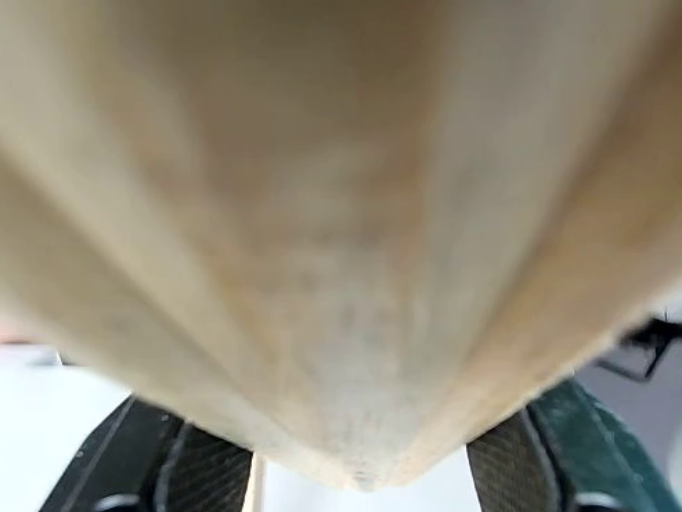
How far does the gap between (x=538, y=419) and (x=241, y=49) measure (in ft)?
0.20

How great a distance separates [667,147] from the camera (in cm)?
4.2

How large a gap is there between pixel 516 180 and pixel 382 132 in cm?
1.4

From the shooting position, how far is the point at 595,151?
0.134ft

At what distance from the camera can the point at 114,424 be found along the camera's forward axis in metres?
0.06

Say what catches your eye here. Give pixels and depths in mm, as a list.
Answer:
- board (334, 201): 43 mm

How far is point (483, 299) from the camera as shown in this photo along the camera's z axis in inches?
1.97

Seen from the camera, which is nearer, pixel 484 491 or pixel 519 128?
pixel 519 128

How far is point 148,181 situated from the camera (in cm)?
4.2

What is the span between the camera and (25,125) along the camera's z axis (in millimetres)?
40

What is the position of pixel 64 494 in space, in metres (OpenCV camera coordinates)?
(-0.036, 0.031, 0.053)

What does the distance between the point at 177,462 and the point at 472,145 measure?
56 millimetres

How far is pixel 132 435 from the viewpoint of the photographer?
0.06 m

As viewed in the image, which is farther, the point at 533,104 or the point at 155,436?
the point at 155,436

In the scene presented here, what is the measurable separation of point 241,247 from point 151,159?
12mm

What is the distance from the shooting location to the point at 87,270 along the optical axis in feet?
0.16

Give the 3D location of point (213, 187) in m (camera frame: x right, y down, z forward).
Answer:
(-0.013, -0.007, 0.042)
